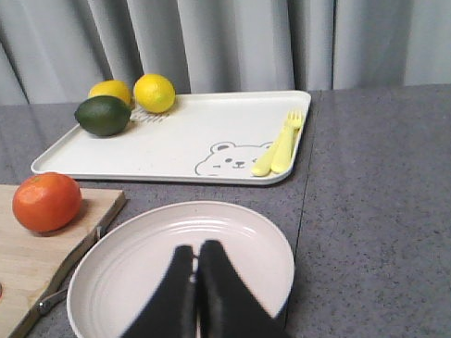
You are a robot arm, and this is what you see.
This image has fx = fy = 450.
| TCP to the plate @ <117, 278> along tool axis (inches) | 10.5 |
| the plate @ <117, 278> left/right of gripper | left |
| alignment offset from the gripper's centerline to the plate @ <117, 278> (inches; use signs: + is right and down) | [-3.1, 7.6] |
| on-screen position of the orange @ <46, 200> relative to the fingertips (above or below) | above |
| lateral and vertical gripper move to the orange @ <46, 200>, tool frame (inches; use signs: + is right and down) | [-6.3, 5.6] |
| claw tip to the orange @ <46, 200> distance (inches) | 15.5 |
